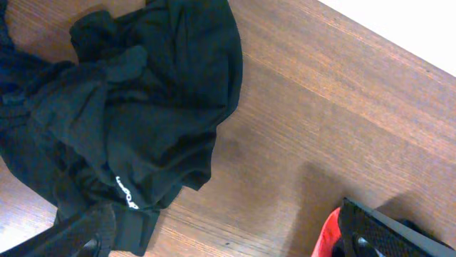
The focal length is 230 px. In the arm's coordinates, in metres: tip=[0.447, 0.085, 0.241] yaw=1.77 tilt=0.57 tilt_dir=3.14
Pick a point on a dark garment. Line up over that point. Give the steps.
Dark garment: pixel (110, 120)
Spot straight below the gripper: (207, 170)
Offset right in the image: about -0.104 m
Offset up in the image: about 0.056 m
Image right, in the arm's axes = (cos(yaw), sin(yaw)) = (cos(1.77), sin(1.77)) = (-0.198, 0.980)
Image up, in the arm's axes = (-sin(yaw), cos(yaw)) = (-0.980, -0.198)
Move = offset right * image right + offset up * image up = -0.104 * (-0.198, 0.980) + 0.056 * (-0.980, -0.198) = (-0.034, -0.113) m
Target = tip + move = (0.447, 0.085) + (-0.034, -0.113) = (0.413, -0.028) m
Length of the move = sqrt((-0.034)^2 + (-0.113)^2) = 0.118 m
Lined up before moving (within 0.02 m)? 0.118 >= 0.02, so no
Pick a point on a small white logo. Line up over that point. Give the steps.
Small white logo: pixel (132, 204)
Spot straight below the gripper: (207, 170)
Offset right in the image: about -0.089 m
Offset up in the image: about -0.039 m
Image right, in the arm's axes = (cos(yaw), sin(yaw)) = (cos(1.77), sin(1.77)) = (-0.198, 0.980)
Image up, in the arm's axes = (-sin(yaw), cos(yaw)) = (-0.980, -0.198)
Move = offset right * image right + offset up * image up = -0.089 * (-0.198, 0.980) + (-0.039) * (-0.980, -0.198) = (0.056, -0.079) m
Target = tip + move = (0.447, 0.085) + (0.056, -0.079) = (0.503, 0.006) m
Length of the move = sqrt(0.056^2 + (-0.079)^2) = 0.097 m
Lined up before moving (within 0.02 m)? 0.097 >= 0.02, so no
